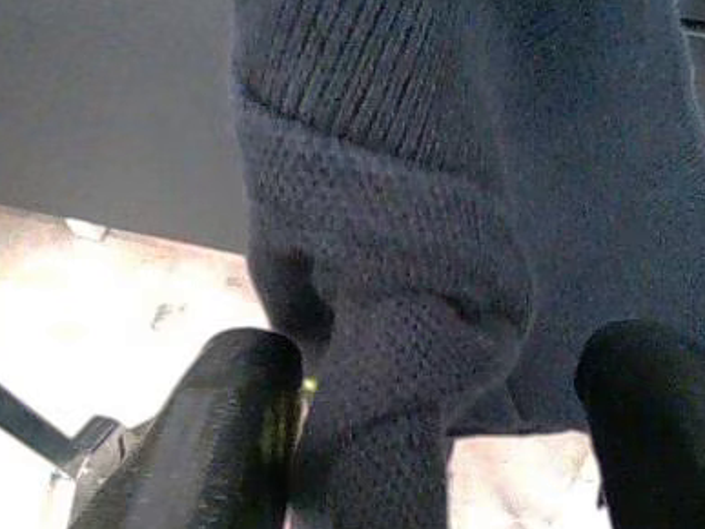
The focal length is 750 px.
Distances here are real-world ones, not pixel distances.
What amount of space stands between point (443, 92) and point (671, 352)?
3.9 cm

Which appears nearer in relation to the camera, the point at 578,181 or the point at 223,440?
the point at 223,440

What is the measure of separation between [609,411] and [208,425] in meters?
0.05

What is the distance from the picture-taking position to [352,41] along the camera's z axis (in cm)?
7.4

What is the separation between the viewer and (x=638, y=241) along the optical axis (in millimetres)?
131

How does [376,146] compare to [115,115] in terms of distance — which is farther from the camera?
[115,115]

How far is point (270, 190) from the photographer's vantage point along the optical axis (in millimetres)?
79

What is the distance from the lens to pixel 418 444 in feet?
0.24

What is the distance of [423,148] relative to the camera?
76mm

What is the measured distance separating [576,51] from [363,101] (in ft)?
0.19

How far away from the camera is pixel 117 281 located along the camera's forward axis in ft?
2.98

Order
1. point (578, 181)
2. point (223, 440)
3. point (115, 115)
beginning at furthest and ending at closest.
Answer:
point (115, 115)
point (578, 181)
point (223, 440)

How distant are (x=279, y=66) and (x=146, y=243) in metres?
0.89

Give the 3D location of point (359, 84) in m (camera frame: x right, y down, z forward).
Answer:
(0.001, -0.018, 0.074)

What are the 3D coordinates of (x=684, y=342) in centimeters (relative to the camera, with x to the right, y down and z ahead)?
(4.0, 0.9, 8.5)

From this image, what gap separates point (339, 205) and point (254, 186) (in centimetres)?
1.2

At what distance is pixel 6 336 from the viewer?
2.910 ft

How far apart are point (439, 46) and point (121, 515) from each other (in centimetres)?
5.3

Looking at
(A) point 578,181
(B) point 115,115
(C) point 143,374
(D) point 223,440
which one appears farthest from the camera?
(C) point 143,374

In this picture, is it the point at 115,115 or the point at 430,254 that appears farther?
the point at 115,115

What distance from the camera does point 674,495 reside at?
68 millimetres

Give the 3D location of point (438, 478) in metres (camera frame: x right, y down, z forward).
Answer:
(0.009, 0.022, 0.074)

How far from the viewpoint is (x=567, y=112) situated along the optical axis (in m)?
0.12
